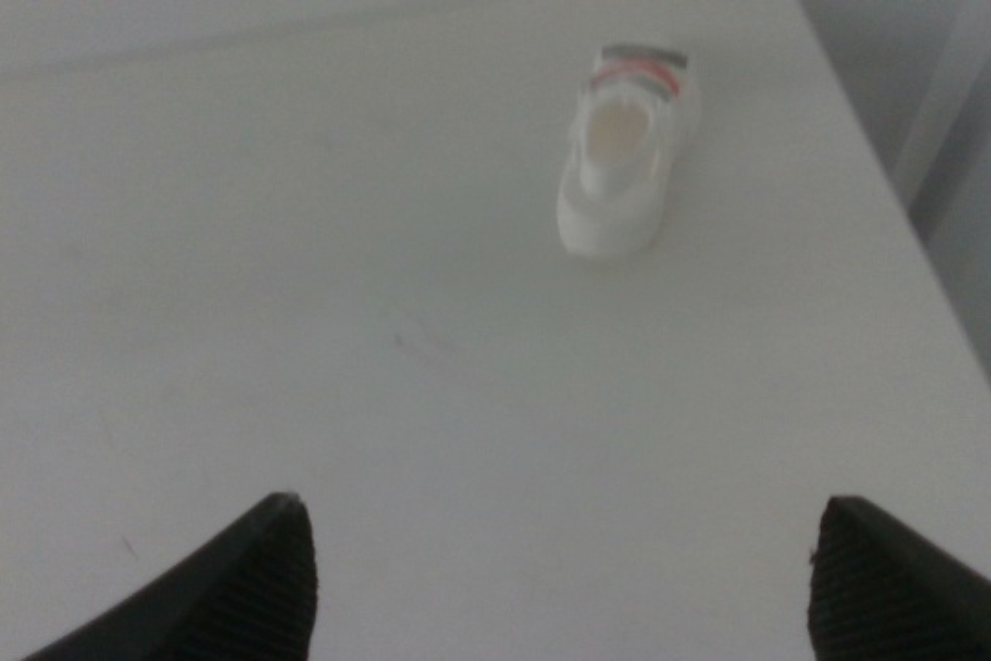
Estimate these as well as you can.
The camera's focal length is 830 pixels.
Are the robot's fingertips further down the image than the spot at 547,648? No.
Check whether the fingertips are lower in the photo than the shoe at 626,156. Yes.
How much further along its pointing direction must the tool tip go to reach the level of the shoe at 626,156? 27.1 centimeters or so.
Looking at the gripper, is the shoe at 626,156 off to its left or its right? Right, that's it.
